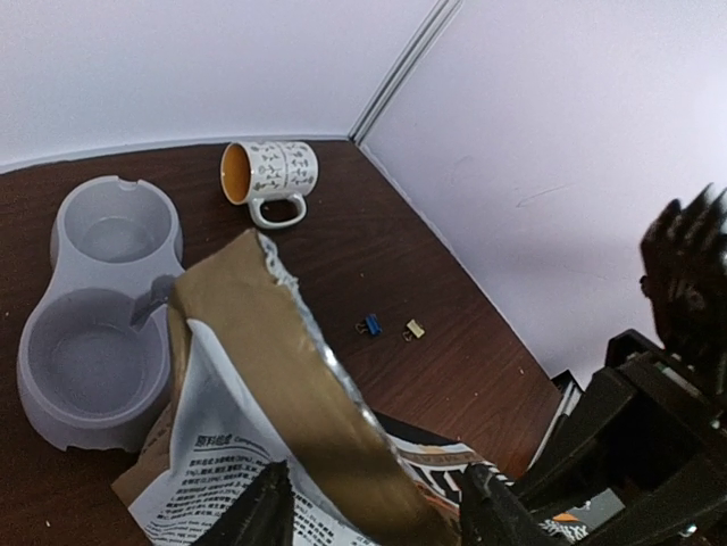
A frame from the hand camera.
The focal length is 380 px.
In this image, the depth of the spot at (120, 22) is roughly 32.1 cm.
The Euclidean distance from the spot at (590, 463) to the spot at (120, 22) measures 59.4 cm.
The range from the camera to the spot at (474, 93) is 67.6 cm.
